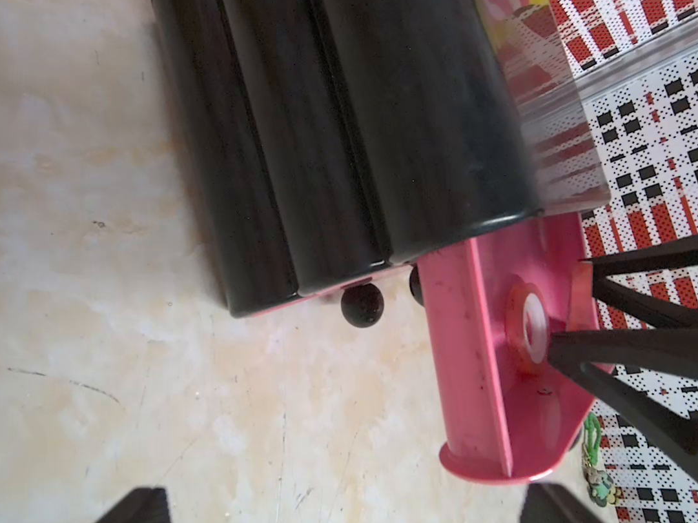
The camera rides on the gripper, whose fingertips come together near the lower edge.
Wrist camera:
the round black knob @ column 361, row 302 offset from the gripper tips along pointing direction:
19 cm.
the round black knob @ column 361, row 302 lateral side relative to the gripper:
Right.
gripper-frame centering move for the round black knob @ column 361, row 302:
Right 1 cm, down 7 cm.
